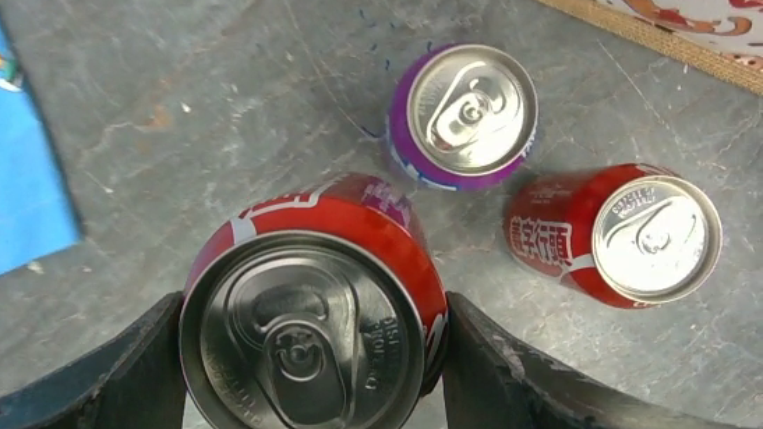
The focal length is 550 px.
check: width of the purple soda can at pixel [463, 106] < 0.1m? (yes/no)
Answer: Yes
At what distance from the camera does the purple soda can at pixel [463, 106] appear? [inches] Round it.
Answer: Approximately 9in
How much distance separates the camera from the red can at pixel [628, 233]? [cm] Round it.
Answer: Approximately 23cm
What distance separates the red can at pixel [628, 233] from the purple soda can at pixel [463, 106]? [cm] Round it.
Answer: Approximately 9cm
